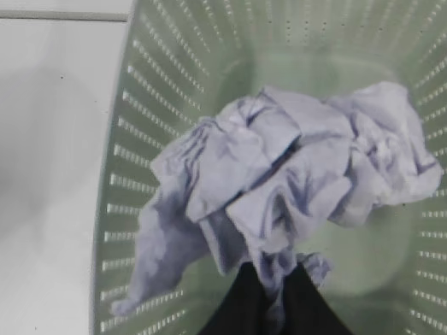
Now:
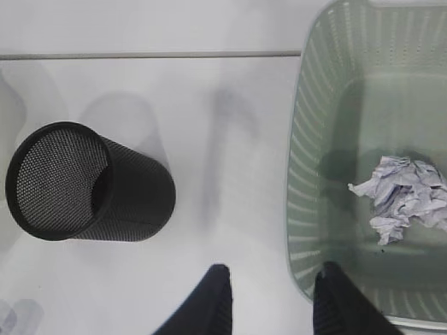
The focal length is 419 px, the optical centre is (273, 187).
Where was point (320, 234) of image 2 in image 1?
[188, 283]
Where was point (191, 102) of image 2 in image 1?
[4, 83]
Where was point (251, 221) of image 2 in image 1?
[92, 263]
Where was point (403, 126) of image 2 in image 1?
hidden
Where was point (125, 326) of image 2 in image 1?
out of view
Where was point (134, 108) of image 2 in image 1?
out of view
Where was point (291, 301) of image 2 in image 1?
out of view
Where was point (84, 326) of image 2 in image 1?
out of view
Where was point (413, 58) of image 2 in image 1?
[318, 34]
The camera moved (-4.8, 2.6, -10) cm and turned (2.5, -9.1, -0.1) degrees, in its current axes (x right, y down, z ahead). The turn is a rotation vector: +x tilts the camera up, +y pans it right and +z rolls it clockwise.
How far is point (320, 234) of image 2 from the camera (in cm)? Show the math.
Same point in image 1: (188, 283)
Lens distortion: small
With the camera's turn undone = (188, 283) rotated by (-2.5, 9.1, 0.1) degrees = (255, 300)
Parallax in y = 300 - 234 = 66 px
Pixels from centre = 300 - 187 = 113 px
Depth = (focal length × move down - pixels from centre × move ahead) / parallax = (419 × 2.6 - 113 × (-10)) / 66 = (1089.4 - (-1130)) / 66 = 2219.4 / 66 = 33.6 cm
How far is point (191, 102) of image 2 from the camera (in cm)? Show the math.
Same point in image 1: (4, 83)
Lens distortion: small
With the camera's turn undone = (4, 83) rotated by (-2.5, 9.1, 0.1) degrees = (92, 109)
Parallax in x = 92 - 191 = -99 px
Pixels from centre = 92 - 273 = -181 px
Depth = (focal length × move right - pixels from centre × move ahead) / parallax = (419 × (-4.8) - (-181) × (-10)) / (-99) = (-2011.2 - 1810) / (-99) = -3821.2 / (-99) = 38.6 cm
